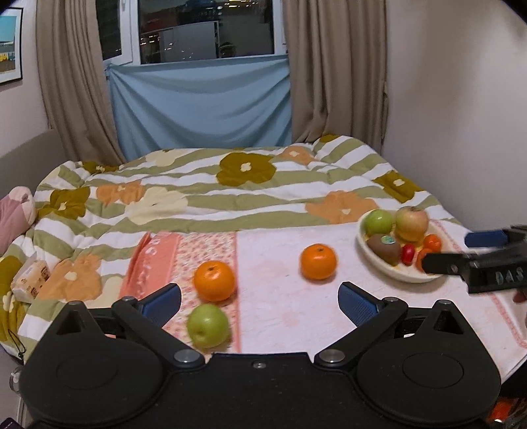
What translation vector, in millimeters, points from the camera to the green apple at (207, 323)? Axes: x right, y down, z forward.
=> (-60, 107, 262)
